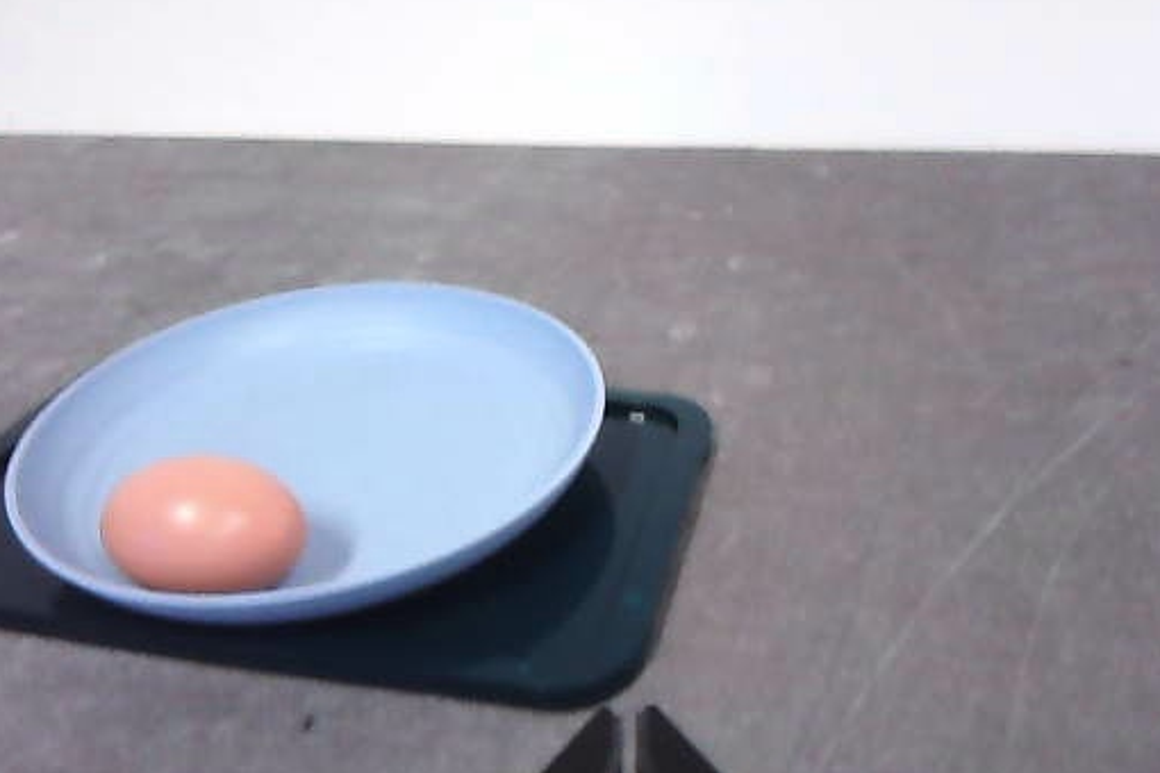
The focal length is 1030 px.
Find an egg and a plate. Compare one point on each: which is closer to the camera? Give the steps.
Egg: pixel (192, 521), depth ≈ 29.3 cm
Plate: pixel (426, 414), depth ≈ 39.9 cm
Comparison: 29.3 < 39.9
Answer: egg
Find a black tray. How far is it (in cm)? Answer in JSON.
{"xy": [547, 628], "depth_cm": 30.4}
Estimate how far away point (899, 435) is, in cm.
39.3
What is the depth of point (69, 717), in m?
0.287
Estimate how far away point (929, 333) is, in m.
0.464
